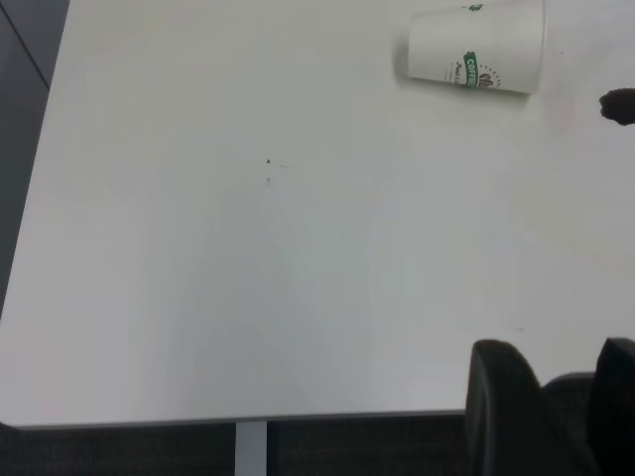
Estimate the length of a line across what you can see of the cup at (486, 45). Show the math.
Physical size ≈ 11.7 cm
Endpoints: (407, 43), (542, 47)
Apparent size = sqrt((542 - 407)^2 + (47 - 43)^2) = 135 px
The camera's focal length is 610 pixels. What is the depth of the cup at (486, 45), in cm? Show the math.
Distance = focal length * physical size / apparent size = 610 * 11.7 / 135 = 52.9 cm
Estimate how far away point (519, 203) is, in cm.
52.6
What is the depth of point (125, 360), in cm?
46.1
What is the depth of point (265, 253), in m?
0.503
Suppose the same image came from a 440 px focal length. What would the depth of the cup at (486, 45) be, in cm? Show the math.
Distance = focal length * physical size / apparent size = 440 * 11.7 / 135 = 38.1 cm
